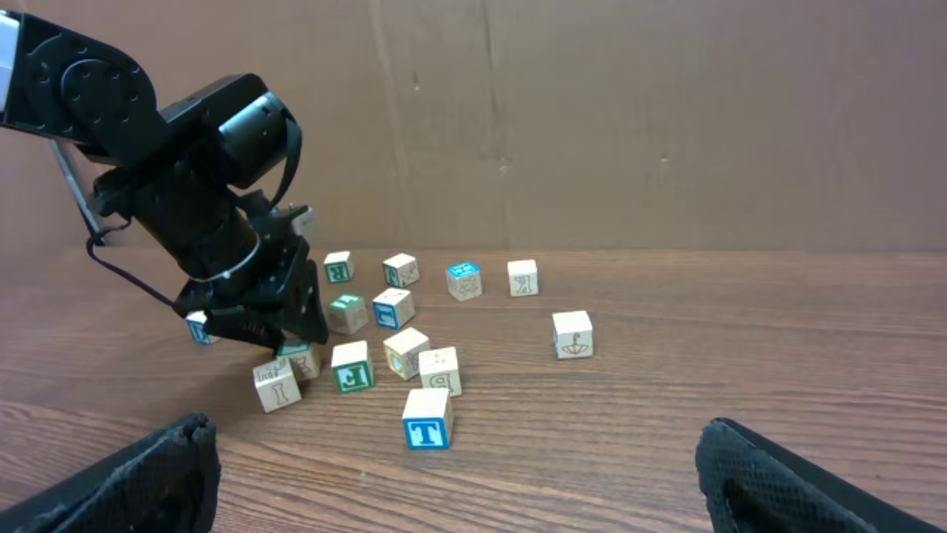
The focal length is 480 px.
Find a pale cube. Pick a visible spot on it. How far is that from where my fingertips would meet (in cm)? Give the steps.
Where the fingertips would meet: at (468, 441), depth ≈ 9.5 cm
Pale cube: at (570, 323), depth ≈ 41.0 cm
Ahead = object depth - fingertip depth = 41.0 - 9.5 = 31.5 cm
Right of the fingertips ≈ 8.7 cm
Down from the fingertips ≈ 1.5 cm
Distance = √(ahead² + right² + down²) = √(31.5² + 8.7² + 1.5²) = 32.7 cm
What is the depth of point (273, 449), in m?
0.359
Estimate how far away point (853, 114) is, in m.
0.467
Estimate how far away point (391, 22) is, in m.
0.567
